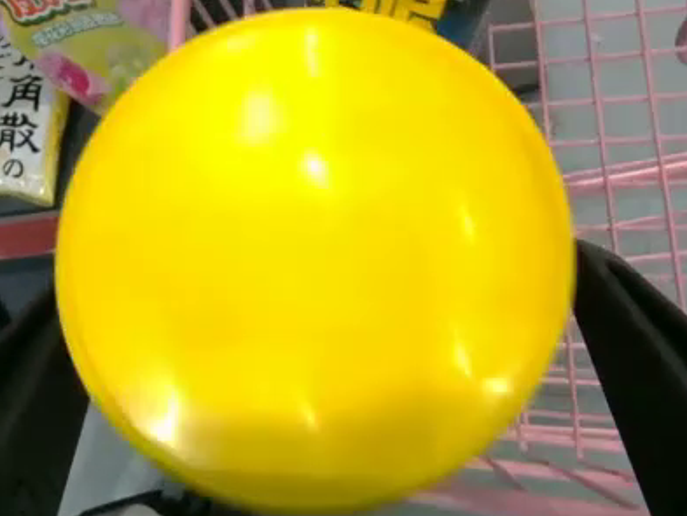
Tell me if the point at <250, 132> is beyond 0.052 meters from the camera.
yes
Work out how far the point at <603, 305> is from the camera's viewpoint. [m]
0.112 meters
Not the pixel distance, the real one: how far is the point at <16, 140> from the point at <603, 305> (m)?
0.489 meters
